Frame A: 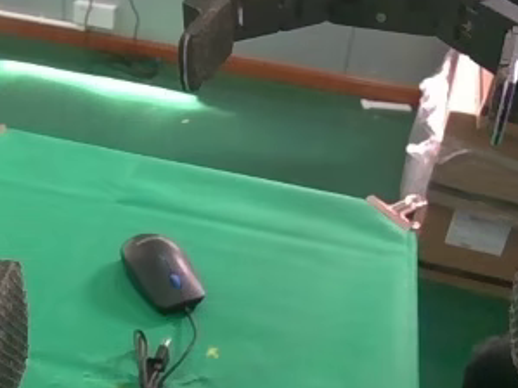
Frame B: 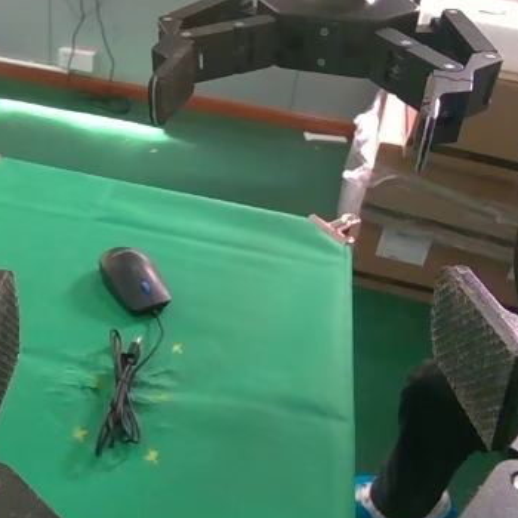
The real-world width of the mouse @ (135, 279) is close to 5.9 centimetres.
